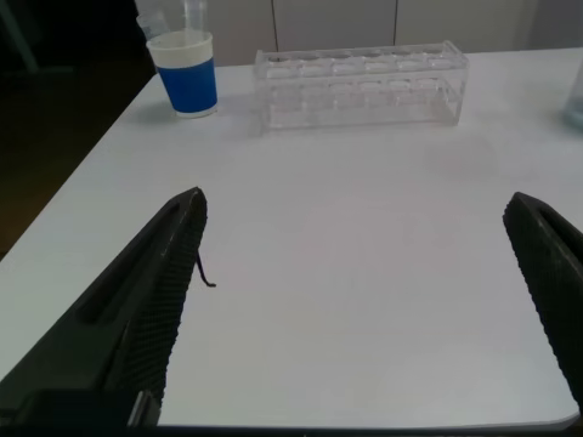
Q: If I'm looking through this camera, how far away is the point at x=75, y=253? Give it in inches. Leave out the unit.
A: 13.4
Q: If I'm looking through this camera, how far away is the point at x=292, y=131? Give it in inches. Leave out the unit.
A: 18.6
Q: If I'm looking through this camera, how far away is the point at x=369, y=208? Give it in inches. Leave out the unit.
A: 13.8
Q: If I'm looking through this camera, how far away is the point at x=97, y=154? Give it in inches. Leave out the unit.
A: 18.4
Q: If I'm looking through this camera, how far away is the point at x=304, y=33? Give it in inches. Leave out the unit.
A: 50.9
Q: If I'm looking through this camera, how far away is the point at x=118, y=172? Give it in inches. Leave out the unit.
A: 17.1
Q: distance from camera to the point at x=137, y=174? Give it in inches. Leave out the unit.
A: 16.9
